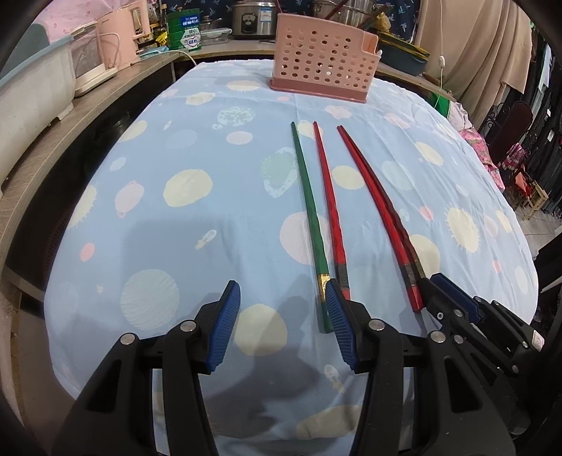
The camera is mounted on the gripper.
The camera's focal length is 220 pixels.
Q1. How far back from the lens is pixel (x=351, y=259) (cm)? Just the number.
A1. 15.5

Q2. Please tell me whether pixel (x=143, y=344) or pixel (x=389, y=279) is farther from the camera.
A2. pixel (x=389, y=279)

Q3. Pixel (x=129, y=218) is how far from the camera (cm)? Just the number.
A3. 15.7

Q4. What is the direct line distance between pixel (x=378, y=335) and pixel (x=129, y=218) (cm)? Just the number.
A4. 19.9

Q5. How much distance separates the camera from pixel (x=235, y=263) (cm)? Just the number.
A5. 14.6

